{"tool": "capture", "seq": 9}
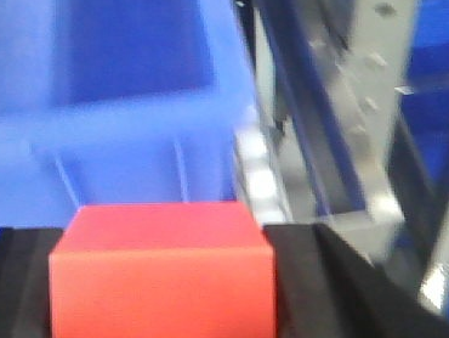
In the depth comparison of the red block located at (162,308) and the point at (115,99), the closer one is the red block located at (162,308).
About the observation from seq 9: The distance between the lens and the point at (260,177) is 0.495 m.
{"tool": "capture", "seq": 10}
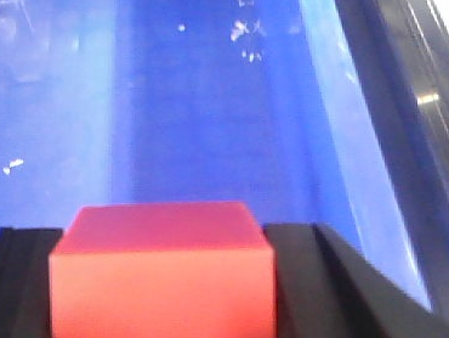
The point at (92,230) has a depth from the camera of 0.105 m.
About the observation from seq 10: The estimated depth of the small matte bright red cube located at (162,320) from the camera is 0.095 m.
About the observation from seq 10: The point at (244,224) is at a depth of 0.110 m.
